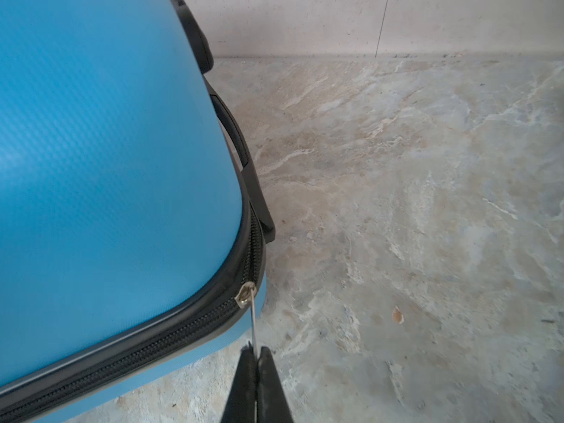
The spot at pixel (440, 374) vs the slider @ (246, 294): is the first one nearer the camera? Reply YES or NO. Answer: NO.
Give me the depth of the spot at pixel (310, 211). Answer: ~0.252 m.
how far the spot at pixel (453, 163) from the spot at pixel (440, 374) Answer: ~0.180 m.
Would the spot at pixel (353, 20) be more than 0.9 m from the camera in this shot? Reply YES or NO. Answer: NO.
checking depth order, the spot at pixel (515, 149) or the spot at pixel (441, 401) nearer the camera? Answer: The spot at pixel (441, 401).
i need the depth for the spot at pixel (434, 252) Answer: ~0.220 m.
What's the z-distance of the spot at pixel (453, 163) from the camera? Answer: ~0.261 m.
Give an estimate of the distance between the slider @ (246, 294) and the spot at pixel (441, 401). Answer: ~0.159 m.
